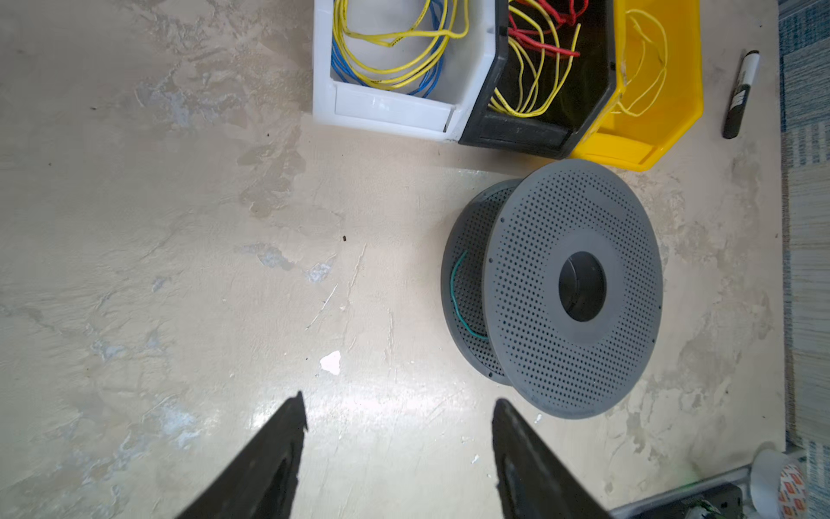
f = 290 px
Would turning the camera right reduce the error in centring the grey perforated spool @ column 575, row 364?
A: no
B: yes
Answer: B
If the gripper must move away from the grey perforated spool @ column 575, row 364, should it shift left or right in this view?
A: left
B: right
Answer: A
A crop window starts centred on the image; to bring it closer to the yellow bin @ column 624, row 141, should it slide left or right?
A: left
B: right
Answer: B
